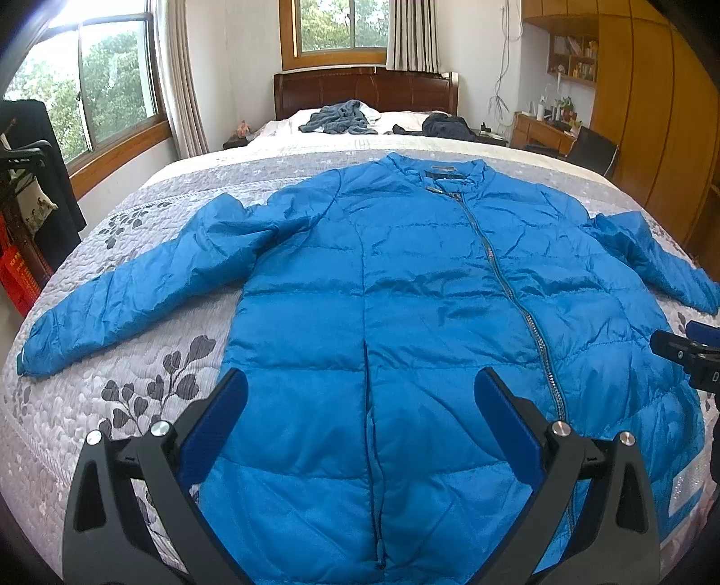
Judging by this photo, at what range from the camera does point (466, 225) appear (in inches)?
12.18

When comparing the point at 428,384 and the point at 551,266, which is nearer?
the point at 428,384

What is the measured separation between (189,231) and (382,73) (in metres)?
2.840

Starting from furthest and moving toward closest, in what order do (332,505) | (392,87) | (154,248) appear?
(392,87), (154,248), (332,505)

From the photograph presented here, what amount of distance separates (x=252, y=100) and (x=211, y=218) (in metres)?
3.023

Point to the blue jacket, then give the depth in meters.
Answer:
[405,315], 0.201 meters

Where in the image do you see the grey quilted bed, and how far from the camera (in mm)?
[135,396], 166 mm

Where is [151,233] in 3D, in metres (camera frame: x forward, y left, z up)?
(0.348, 0.344, 0.103)

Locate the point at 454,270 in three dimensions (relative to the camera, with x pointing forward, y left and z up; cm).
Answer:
(24.1, -8.4, 2.4)

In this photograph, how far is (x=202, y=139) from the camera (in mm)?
1686

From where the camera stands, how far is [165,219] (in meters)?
0.377

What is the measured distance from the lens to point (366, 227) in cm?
30.5

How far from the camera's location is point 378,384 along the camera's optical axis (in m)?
0.161

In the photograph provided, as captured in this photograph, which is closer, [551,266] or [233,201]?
[551,266]

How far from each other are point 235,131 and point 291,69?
907 millimetres

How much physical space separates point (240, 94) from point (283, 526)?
3.362m

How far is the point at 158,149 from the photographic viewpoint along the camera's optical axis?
4.436 feet

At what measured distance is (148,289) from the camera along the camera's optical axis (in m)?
0.230

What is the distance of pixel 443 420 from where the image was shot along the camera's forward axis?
14.1cm
